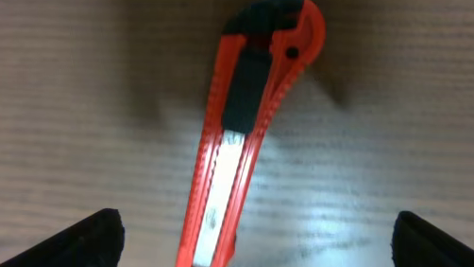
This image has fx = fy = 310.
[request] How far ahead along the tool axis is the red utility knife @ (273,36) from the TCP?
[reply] Around 1.7 in.
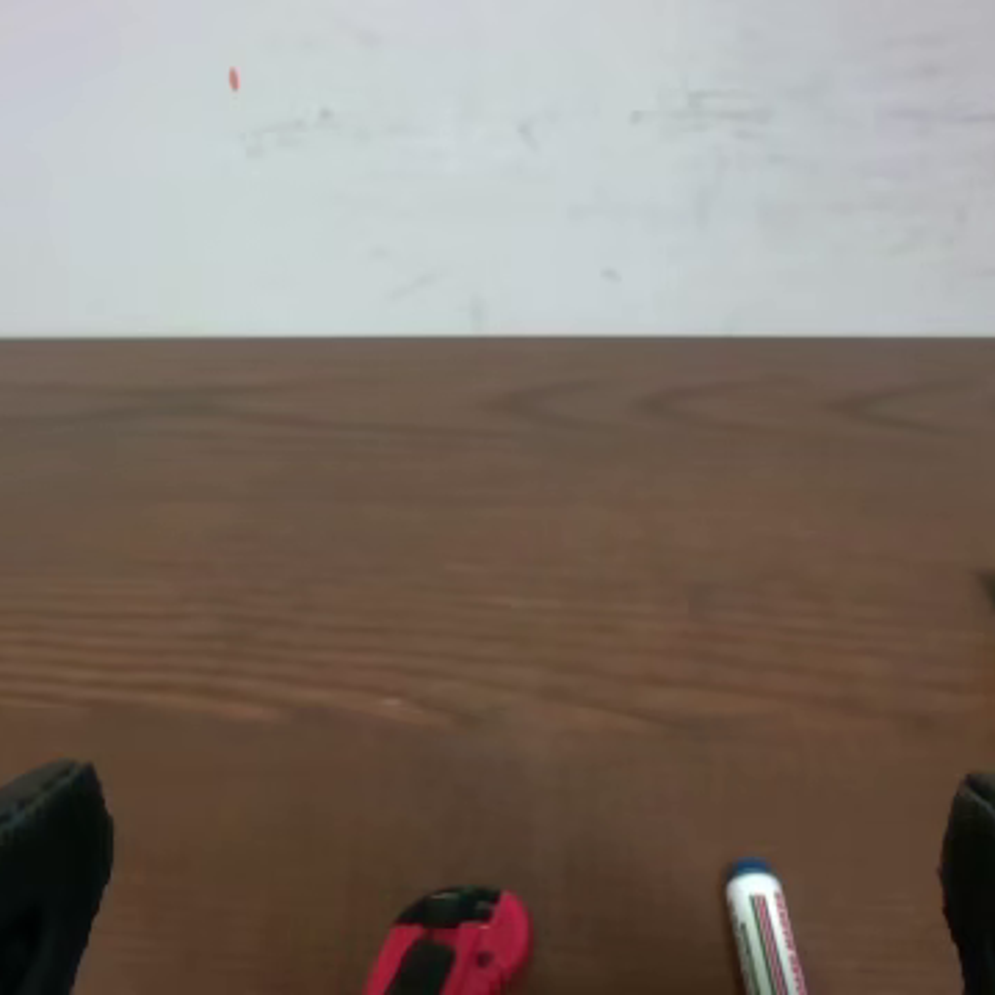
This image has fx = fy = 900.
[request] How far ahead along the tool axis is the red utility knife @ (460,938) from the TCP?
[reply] Around 3.8 in.
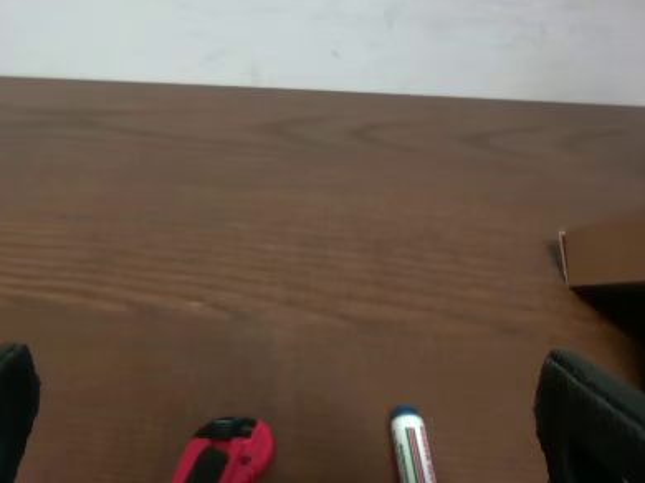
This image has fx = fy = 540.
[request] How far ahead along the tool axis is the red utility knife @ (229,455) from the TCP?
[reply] Around 3.6 in.
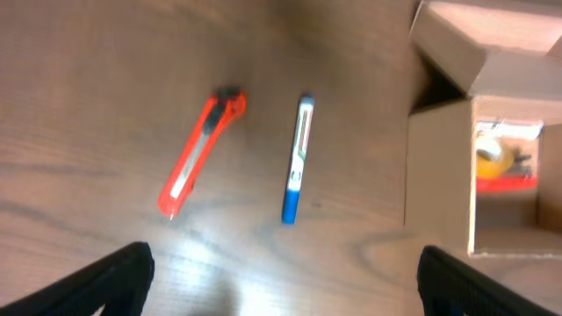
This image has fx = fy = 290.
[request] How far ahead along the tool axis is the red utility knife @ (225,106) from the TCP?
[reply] Around 8.7 in.
